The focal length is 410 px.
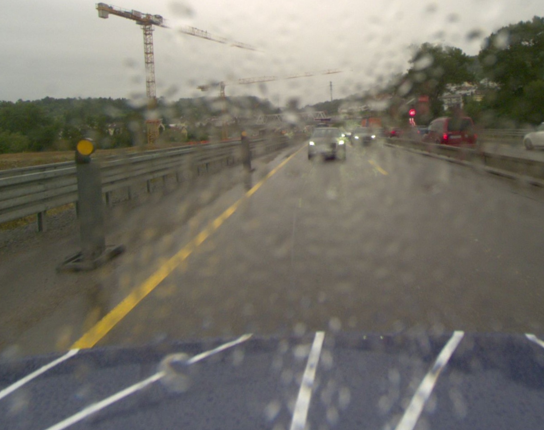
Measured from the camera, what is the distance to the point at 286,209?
8449 millimetres

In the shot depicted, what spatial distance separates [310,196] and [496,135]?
123ft

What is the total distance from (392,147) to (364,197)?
1983 cm

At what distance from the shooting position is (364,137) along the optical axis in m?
31.9

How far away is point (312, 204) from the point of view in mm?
8785

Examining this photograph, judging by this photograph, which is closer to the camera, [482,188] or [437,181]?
[482,188]

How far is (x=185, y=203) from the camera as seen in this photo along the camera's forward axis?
32.6ft

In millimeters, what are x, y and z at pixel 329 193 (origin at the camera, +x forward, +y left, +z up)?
(9918, -1460, 520)

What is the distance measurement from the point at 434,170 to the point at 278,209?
7.17 metres

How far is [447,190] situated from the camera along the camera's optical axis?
373 inches

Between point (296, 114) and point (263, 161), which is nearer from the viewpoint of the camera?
point (263, 161)

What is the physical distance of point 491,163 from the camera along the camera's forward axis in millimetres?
11147

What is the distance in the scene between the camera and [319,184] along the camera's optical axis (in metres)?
11.3

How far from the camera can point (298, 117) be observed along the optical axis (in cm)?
4646

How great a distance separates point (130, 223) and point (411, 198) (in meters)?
5.67

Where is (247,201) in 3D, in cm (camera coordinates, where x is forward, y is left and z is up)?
(955, 48, 34)

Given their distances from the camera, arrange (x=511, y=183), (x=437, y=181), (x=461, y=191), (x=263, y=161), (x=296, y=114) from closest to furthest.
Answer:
(x=461, y=191)
(x=511, y=183)
(x=437, y=181)
(x=263, y=161)
(x=296, y=114)

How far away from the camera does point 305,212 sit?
26.4 ft

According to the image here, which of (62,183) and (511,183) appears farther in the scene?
(511,183)

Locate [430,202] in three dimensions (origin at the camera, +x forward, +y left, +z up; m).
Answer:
(8.24, -3.30, 0.24)

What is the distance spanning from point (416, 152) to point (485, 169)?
30.1 ft

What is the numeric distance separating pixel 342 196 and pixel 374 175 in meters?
3.55

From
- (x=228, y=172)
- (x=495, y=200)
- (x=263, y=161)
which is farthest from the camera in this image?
(x=263, y=161)
